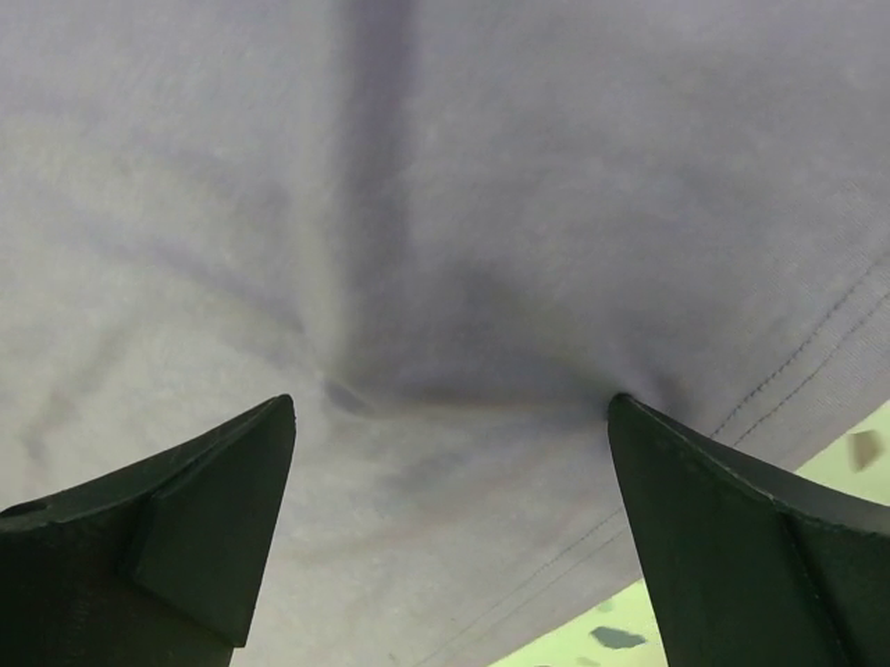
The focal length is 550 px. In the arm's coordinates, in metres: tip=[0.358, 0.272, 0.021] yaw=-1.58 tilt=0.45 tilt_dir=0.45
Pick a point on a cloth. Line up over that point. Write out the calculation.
Cloth: at (459, 221)
Where the gripper would land: (455, 397)
Error right in the picture ≈ 0.002 m
Error up in the picture ≈ 0.049 m
Picture right, in the arm's axes = (cos(yaw), sin(yaw)) = (cos(-1.58), sin(-1.58)) = (-0.009, -1.000)
Picture up, in the arm's axes = (-sin(yaw), cos(yaw)) = (1.000, -0.009)
Move = error right × picture right + error up × picture up = 0.002 × (-0.009, -1.000) + 0.049 × (1.000, -0.009) = (0.049, -0.002) m
Goal = tip + move = (0.358, 0.272) + (0.049, -0.002) = (0.407, 0.270) m
Distance to move = √(0.049² + (-0.002)²) = 0.049 m
Already lined up (within 0.02 m)? 0.049 ≥ 0.02, so no
